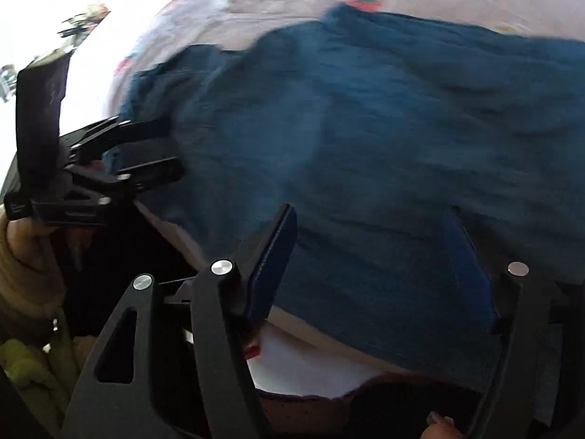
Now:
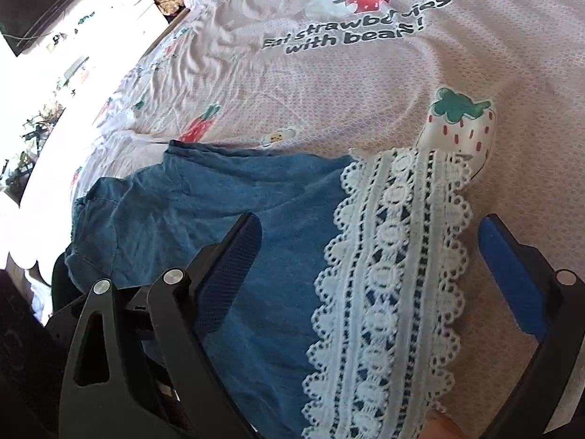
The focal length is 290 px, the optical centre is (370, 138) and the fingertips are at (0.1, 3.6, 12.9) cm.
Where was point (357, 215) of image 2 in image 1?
out of view
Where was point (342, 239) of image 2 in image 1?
out of view
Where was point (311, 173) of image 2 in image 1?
[582, 59]
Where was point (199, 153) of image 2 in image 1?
[399, 22]
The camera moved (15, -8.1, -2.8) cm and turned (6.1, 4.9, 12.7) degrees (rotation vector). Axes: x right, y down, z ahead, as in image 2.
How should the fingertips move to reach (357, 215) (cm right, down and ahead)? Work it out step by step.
In image 1: out of view, so can't triangulate
Depth by eye ≈ 13.8 cm
Right of the camera = (x − centre x) × depth / focal length = (357 − 370) × 13.8 / 290 = -0.6 cm
Down from the camera = (y − centre y) × depth / focal length = (215 − 138) × 13.8 / 290 = 3.7 cm
Offset = (right, down, depth) − fingertips = (-0.6, 3.7, 13.8) − (0.1, 3.6, 12.9) = (-0.7, 0.1, 0.9) cm
Between the fingers? maybe
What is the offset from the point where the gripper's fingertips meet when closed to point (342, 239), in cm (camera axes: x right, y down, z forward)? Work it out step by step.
In image 1: out of view, so can't triangulate
Depth by eye ≈ 13.8 cm
Right of the camera ≈ -1.4 cm
Down from the camera ≈ 5.0 cm
Offset = (right, down, depth) − fingertips = (-1.4, 5.0, 13.8) − (0.1, 3.6, 12.9) = (-1.5, 1.4, 0.9) cm
Between the fingers? maybe
